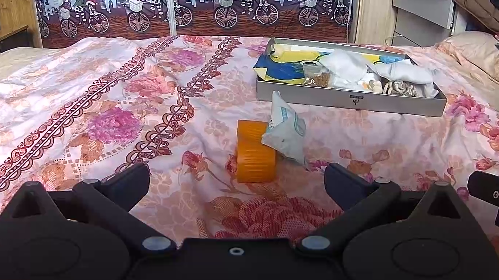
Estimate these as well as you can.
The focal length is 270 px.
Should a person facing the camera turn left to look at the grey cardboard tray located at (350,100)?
Yes.
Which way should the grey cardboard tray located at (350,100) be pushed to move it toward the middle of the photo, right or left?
Left.
